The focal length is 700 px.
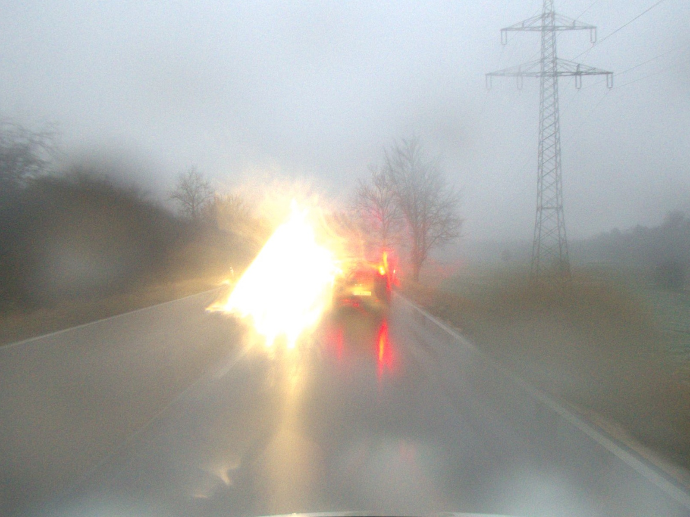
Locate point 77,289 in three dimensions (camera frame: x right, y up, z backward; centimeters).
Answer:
(-920, -101, -2422)

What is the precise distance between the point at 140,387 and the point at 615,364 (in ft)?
19.6

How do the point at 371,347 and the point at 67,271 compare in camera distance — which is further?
the point at 67,271

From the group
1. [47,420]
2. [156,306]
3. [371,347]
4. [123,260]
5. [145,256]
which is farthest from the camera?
[145,256]

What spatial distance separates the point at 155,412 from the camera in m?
6.85

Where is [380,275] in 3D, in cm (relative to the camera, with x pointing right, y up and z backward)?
(96, -42, -1868)

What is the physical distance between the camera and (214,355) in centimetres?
1045

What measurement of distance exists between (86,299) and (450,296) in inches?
471

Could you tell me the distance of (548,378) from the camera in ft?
29.0

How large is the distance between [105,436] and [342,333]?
1292 cm

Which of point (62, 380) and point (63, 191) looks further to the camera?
point (63, 191)

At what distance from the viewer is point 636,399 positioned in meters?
7.22

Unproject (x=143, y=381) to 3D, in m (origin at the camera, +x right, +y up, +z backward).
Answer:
(-2.37, -1.38, -8.30)

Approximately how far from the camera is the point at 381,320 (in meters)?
18.7

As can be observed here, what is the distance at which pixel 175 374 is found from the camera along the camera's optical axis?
9144 mm

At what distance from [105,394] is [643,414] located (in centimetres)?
567

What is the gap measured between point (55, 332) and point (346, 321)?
7592 millimetres

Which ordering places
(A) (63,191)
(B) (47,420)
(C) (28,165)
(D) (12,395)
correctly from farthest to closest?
1. (A) (63,191)
2. (C) (28,165)
3. (D) (12,395)
4. (B) (47,420)

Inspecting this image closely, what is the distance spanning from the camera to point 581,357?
10.0 metres

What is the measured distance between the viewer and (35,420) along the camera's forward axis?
6.43 m

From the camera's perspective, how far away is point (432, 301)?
2279 centimetres

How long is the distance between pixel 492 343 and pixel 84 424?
7.83 m

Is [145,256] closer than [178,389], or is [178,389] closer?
[178,389]
